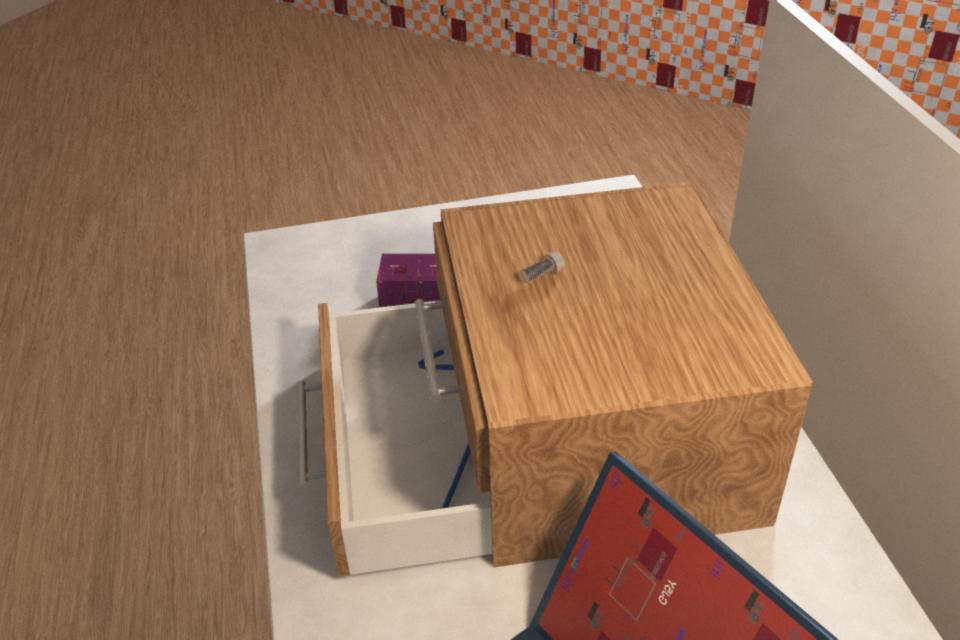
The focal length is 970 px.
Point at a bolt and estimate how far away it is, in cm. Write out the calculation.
Position in the image: (543, 267)
Endpoints: (520, 279), (562, 258)
Apparent size = √((562 - 520)² + (279 - 258)²) = 47 px
Actual size ≈ 5.5 cm
Depth = focal length · actual size / apparent size = 970 · 5.5 / 47 = 113.5 cm
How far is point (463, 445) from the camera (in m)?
1.189
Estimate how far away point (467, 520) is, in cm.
102.6
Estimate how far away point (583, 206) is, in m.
1.204
